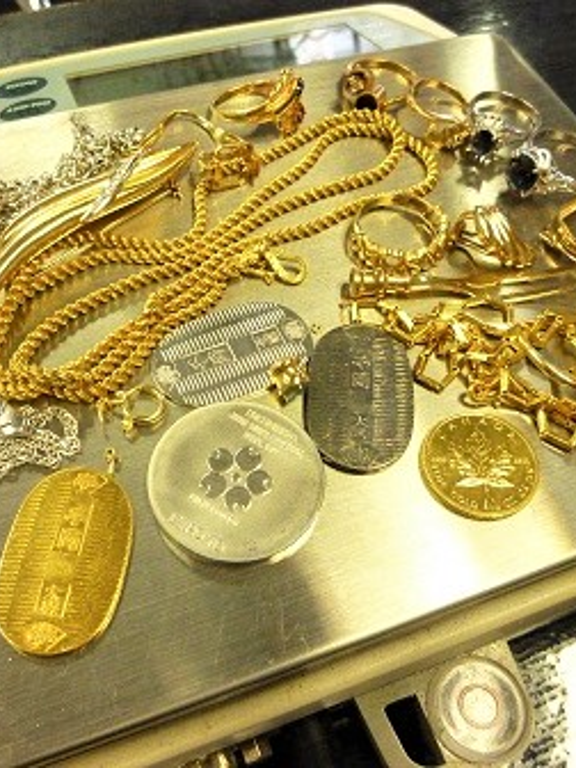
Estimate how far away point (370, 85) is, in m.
0.17
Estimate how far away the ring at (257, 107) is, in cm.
17.0
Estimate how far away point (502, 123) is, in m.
0.17
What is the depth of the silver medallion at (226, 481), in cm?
12.3
